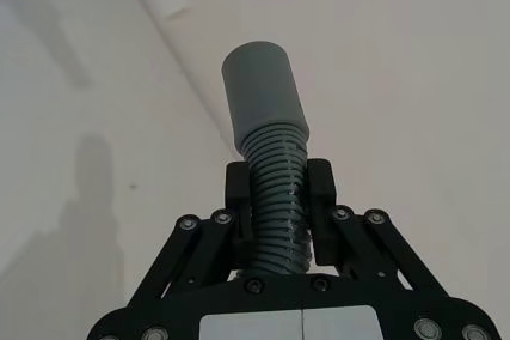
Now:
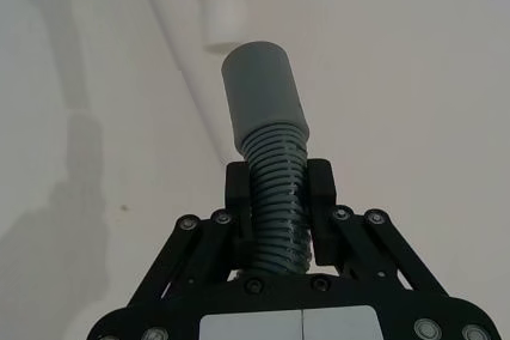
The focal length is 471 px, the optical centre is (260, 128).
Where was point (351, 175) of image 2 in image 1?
[331, 117]
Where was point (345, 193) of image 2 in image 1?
[330, 136]
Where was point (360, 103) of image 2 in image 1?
[323, 46]
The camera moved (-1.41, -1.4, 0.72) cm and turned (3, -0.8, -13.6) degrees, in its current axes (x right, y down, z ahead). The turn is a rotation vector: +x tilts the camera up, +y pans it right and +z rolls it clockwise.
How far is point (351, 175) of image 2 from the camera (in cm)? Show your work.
In image 1: (331, 117)
Lens distortion: small
Without the rotation = (331, 117) rotated by (-3, 0.8, 13.6) degrees = (335, 159)
Parallax in x = 335 - 351 = -16 px
Pixels from centre = 335 - 260 = 75 px
Depth = (focal length × move right - pixels from centre × move ahead) / parallax = (471 × (-1.41) - 75 × 0.72) / (-16) = (-664.11 - 54) / (-16) = -718.11 / (-16) = 44.9 cm
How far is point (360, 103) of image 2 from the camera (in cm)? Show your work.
In image 1: (323, 46)
Lens distortion: small
Without the rotation = (323, 46) rotated by (-3, 0.8, 13.6) degrees = (344, 89)
Parallax in x = 344 - 360 = -16 px
Pixels from centre = 344 - 260 = 84 px
Depth = (focal length × move right - pixels from centre × move ahead) / parallax = (471 × (-1.41) - 84 × 0.72) / (-16) = (-664.11 - 60.48) / (-16) = -724.59 / (-16) = 45.3 cm
